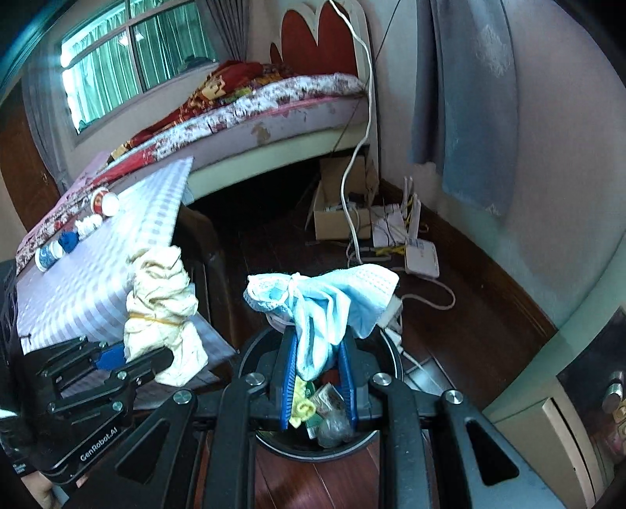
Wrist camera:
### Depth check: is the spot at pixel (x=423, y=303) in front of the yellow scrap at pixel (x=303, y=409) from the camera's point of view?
No.

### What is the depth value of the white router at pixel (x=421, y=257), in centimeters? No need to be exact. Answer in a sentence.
In this image, the depth of the white router at pixel (x=421, y=257) is roughly 70 centimeters.

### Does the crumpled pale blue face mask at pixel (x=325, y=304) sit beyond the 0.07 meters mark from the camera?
Yes.

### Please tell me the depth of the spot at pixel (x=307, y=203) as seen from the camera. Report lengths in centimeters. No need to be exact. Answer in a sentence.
The spot at pixel (x=307, y=203) has a depth from the camera of 107 centimeters.

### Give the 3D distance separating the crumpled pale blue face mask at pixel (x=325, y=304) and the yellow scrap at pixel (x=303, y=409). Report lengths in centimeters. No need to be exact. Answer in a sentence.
The distance of the crumpled pale blue face mask at pixel (x=325, y=304) from the yellow scrap at pixel (x=303, y=409) is about 37 centimeters.

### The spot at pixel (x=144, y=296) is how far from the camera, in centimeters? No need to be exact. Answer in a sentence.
The distance from the camera to the spot at pixel (x=144, y=296) is 14 centimeters.

